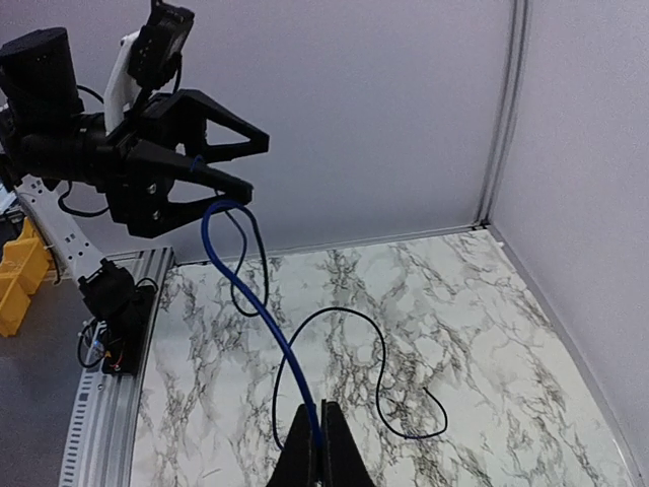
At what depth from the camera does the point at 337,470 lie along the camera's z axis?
6.1cm

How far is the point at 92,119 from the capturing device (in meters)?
0.217

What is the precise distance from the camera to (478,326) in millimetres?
534

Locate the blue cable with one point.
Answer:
(266, 320)

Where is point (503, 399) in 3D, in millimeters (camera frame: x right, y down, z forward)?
(275, 233, 428)

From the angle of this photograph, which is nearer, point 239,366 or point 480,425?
point 480,425

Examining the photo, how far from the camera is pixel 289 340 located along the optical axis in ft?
1.784

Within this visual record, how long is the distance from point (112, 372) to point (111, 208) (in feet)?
1.348

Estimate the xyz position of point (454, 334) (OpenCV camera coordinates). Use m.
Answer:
(0.226, 0.153, 0.528)

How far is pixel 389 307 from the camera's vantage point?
0.581m

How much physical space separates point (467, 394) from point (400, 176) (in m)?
0.439

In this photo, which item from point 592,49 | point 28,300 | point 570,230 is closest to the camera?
point 592,49

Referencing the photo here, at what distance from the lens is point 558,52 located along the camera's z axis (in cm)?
42.7

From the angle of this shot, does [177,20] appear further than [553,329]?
No

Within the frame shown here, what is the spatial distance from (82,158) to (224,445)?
0.391 metres

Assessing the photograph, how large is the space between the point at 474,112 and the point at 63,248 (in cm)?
76.6

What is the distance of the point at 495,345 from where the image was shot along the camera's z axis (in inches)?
19.74

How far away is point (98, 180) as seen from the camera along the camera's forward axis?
0.730ft
